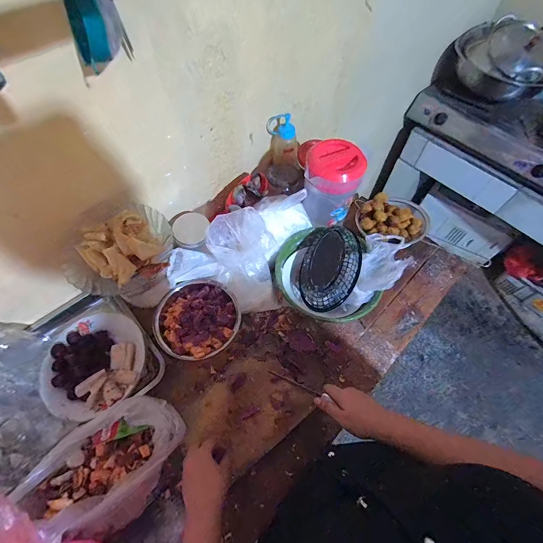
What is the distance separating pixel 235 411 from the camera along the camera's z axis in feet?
1.920

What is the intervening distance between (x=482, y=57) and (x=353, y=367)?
4.493ft

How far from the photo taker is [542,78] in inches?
43.50

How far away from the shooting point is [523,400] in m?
1.374

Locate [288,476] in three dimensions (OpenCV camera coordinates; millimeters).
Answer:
(32, 377, 544)

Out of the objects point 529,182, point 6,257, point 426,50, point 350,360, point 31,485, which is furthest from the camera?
point 426,50

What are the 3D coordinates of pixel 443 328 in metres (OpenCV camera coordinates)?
(0.867, 0.289, 1.483)

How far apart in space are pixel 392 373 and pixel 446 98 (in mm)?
1228

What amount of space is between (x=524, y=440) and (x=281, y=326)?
4.611ft

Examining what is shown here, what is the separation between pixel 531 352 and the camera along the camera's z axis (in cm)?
147.0

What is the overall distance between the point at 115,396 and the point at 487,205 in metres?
1.541

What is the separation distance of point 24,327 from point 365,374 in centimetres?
72.1

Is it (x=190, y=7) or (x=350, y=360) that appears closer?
(x=190, y=7)

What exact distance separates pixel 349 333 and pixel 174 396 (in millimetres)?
403

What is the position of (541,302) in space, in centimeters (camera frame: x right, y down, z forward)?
(139.5, 15.9, 152.2)

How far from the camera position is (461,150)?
4.171ft

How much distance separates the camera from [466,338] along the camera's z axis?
147.5 cm

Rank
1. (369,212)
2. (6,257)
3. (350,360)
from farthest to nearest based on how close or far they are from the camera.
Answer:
(369,212), (350,360), (6,257)

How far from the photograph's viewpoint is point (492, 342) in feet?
4.848

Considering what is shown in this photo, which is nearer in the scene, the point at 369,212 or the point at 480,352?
the point at 369,212

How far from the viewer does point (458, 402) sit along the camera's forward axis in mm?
1343

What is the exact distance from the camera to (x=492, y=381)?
139.6 centimetres

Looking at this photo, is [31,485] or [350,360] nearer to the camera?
[31,485]
